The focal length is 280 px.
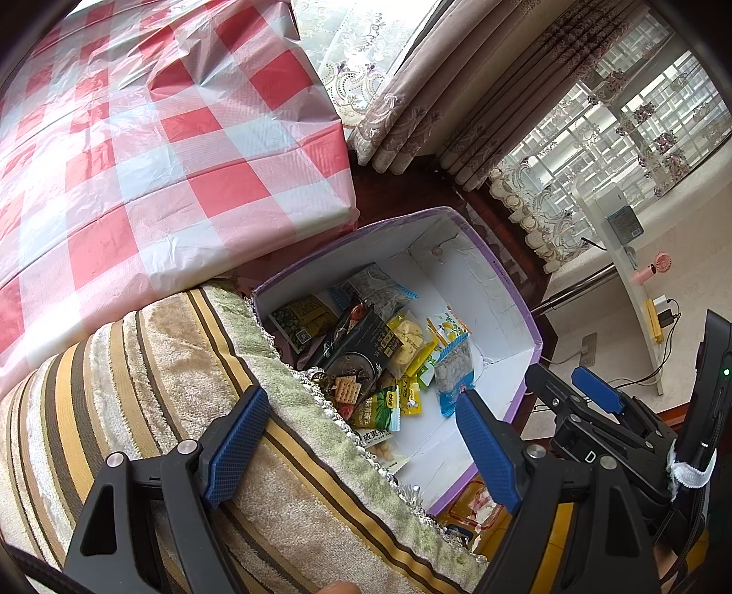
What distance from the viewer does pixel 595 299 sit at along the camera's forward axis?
1136 millimetres

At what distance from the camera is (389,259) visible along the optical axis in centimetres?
42.1

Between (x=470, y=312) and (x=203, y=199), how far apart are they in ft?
1.274

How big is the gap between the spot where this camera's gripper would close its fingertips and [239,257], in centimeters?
12.3

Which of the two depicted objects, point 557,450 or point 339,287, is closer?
point 557,450

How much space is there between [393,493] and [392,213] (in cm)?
125.3

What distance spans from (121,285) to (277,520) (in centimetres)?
16.2

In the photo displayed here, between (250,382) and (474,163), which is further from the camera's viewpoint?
(474,163)

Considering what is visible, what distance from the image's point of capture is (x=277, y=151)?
0.734 ft

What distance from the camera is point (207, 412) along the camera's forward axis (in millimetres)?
92

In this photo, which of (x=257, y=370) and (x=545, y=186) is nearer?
(x=257, y=370)

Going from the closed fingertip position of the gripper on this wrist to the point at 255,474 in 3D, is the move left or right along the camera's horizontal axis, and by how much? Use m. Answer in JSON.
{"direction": "left", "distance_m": 0.040}

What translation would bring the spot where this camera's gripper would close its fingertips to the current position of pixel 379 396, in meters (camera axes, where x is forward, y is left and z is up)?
(0.163, -0.020, -0.052)

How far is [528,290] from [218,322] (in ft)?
6.002

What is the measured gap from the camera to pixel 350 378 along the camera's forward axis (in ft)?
0.897

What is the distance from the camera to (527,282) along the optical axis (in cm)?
160.0

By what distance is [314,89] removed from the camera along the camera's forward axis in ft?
0.713

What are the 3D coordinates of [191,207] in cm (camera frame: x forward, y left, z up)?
(17.0, 12.6, 8.0)

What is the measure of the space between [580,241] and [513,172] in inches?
21.72

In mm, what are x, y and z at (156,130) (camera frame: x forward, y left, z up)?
(176, 201, 182)

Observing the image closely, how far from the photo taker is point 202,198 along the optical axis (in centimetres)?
17.7

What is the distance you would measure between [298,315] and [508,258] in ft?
5.538

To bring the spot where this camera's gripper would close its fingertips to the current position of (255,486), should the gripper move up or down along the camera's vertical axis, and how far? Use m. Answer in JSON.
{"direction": "down", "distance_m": 0.030}

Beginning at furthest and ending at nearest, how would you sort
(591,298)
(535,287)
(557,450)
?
(535,287) > (591,298) > (557,450)

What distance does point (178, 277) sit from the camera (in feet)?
0.498

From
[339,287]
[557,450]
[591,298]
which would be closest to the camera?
[557,450]

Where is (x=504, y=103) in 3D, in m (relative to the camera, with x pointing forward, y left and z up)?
(0.960, -0.705, 1.042)
